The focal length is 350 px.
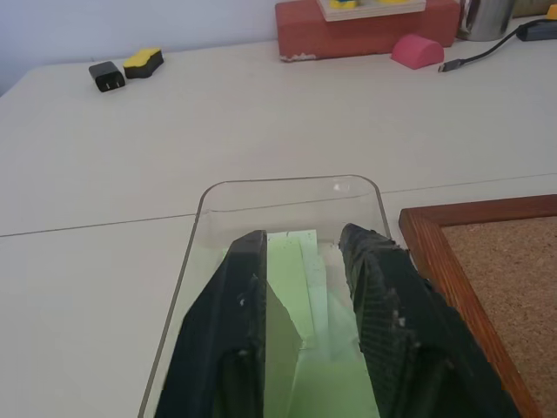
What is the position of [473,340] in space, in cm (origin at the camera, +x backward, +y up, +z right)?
(-6.3, -2.4, 3.7)

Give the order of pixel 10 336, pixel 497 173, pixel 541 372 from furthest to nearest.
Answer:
pixel 497 173 > pixel 10 336 > pixel 541 372

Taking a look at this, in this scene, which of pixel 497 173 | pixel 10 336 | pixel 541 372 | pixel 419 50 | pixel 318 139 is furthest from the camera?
pixel 419 50

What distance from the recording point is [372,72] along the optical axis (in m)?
0.459

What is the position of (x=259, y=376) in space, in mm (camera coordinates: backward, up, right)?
(-64, -31, -4)

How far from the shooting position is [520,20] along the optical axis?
53.1 cm

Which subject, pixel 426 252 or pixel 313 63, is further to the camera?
pixel 313 63

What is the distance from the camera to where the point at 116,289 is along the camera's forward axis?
22.8 centimetres

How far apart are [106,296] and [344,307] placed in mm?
155

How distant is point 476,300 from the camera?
185 millimetres

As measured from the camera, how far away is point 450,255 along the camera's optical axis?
21.0 centimetres

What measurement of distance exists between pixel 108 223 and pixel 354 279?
0.252 metres

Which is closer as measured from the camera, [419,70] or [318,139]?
[318,139]

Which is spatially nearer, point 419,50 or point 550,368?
point 550,368

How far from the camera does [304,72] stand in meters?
0.476

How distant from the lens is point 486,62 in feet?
1.484

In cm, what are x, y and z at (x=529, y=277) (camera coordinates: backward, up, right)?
(-19.5, -3.8, 14.6)

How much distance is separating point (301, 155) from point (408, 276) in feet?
0.876

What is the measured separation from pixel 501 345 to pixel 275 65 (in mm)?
456

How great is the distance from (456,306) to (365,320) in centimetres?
13.2

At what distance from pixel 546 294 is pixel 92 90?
0.577m

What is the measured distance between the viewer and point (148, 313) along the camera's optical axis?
211 millimetres

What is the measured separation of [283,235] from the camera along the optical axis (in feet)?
0.783
